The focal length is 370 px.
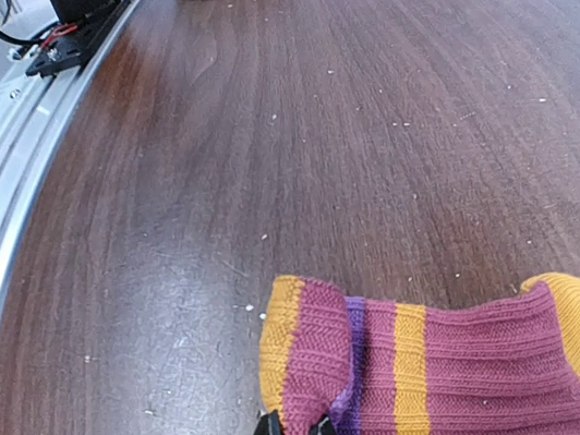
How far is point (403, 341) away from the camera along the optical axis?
0.103 metres

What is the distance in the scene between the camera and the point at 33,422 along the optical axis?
10.2 centimetres

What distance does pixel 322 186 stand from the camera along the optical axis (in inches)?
5.91

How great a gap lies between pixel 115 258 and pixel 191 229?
1.39 inches

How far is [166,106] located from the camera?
197 mm

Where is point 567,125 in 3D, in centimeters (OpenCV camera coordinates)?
(15.2, -5.2, 16.0)

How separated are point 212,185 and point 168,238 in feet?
0.098

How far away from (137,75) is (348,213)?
0.178 meters

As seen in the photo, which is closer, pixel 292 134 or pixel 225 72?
pixel 292 134

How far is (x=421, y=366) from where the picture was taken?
0.098m

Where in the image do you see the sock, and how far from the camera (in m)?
(459, 387), 0.093 m

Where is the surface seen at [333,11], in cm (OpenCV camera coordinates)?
(3.2, -15.5, 24.8)

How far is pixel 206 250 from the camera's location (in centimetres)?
13.9

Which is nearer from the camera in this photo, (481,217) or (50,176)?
(481,217)

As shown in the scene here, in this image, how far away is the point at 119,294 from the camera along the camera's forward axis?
0.430 feet

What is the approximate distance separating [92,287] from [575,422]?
18.3cm

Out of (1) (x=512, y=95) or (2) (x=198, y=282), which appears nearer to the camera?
(2) (x=198, y=282)

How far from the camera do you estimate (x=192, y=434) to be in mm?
100
